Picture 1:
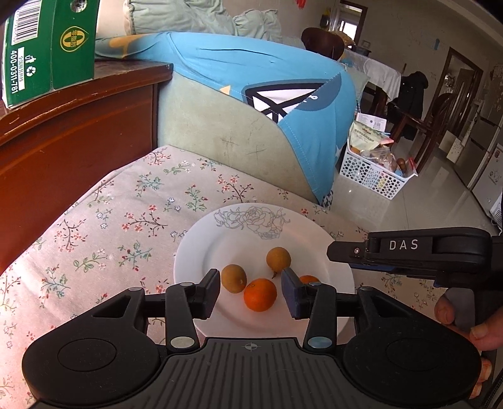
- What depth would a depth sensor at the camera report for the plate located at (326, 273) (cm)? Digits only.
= 26.8
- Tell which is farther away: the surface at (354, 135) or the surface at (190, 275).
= surface at (354, 135)
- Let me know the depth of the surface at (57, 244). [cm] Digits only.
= 22.0
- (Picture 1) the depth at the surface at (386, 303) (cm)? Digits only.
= 7.8
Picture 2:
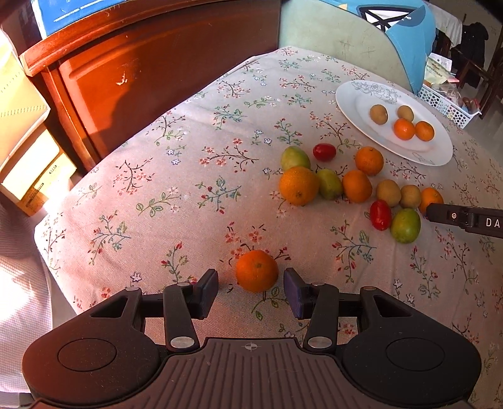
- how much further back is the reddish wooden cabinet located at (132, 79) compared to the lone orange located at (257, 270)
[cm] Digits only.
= 7.1
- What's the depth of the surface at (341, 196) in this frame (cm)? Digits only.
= 21.7
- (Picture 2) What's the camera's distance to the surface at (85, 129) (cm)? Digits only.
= 21.3
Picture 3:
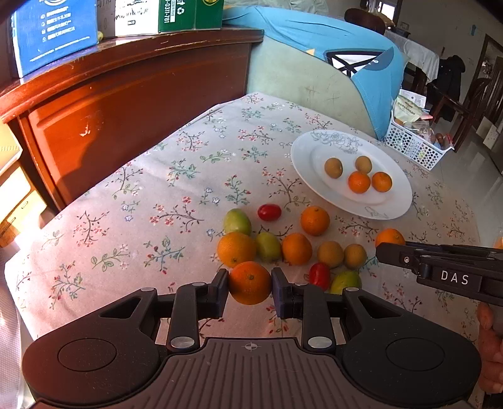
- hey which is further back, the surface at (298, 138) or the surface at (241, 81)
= surface at (241, 81)
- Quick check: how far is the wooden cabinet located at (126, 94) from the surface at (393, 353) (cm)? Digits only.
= 34.9
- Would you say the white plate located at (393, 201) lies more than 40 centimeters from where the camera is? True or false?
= false
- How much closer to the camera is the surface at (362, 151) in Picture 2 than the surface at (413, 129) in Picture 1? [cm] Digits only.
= 164.5
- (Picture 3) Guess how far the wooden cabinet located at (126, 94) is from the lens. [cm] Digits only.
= 24.7
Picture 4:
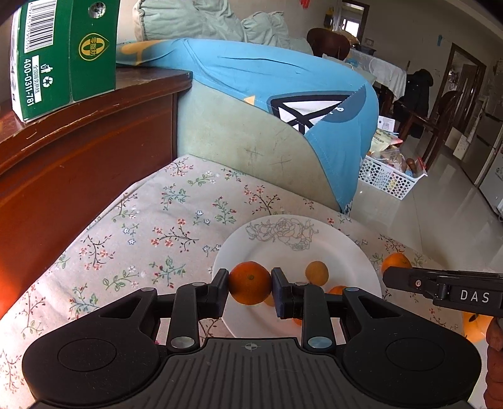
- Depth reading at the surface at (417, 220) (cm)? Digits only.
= 101.6
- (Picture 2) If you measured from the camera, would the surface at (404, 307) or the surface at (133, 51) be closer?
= surface at (404, 307)
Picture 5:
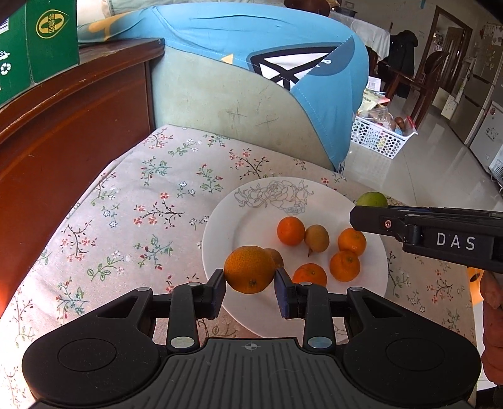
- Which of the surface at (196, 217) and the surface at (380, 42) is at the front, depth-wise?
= surface at (196, 217)
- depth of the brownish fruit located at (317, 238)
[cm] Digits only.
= 23.2
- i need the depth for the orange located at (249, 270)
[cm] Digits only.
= 13.5
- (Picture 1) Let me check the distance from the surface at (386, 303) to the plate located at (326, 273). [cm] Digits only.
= 19.6
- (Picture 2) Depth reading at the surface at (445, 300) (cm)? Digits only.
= 15.5
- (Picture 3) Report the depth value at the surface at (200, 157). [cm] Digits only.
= 32.7
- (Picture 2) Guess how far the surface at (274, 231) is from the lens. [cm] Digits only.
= 19.6
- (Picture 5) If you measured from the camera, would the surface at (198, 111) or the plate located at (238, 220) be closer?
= plate located at (238, 220)
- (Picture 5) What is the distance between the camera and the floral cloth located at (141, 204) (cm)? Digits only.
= 26.1
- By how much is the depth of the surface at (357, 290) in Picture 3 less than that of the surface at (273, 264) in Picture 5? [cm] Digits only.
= 5.1
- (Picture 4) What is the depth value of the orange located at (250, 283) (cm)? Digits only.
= 13.4
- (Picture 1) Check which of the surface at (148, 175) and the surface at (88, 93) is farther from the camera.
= surface at (148, 175)
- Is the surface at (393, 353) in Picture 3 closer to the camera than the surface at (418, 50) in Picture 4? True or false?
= true
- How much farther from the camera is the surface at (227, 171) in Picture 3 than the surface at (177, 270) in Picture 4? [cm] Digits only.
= 5.5
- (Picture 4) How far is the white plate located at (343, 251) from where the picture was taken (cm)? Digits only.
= 29.7
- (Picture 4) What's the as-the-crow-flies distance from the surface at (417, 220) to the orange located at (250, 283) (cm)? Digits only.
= 123.8
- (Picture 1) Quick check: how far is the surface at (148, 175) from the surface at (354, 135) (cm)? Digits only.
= 102.8
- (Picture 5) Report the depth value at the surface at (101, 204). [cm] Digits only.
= 24.8
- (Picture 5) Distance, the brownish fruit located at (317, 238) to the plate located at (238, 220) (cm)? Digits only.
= 8.6
